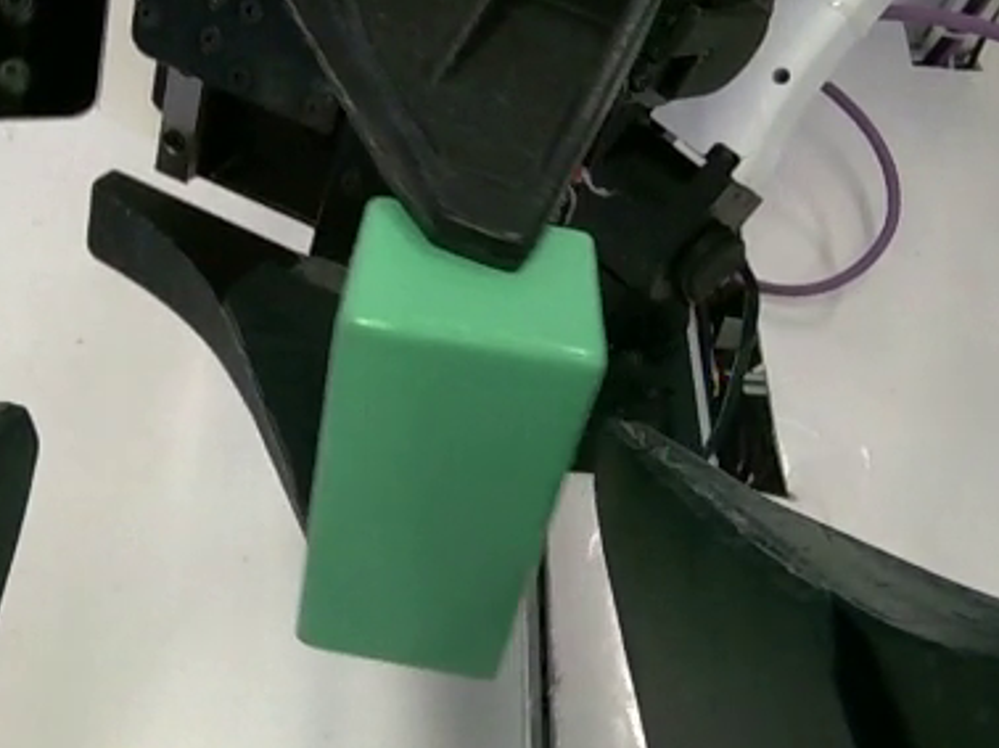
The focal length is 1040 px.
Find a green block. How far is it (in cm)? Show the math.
Pixel: (469, 366)
Endpoints: (322, 419), (569, 462)
Size in the image = √((569 - 322)² + (462 - 419)²) = 251 px
Physical size ≈ 3.1 cm
Depth = focal length · physical size / size in the image = 1040 · 3.1 / 251 = 12.8 cm
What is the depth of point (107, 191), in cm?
24.0
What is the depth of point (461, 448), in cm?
12.9
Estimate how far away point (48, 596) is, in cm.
50.1
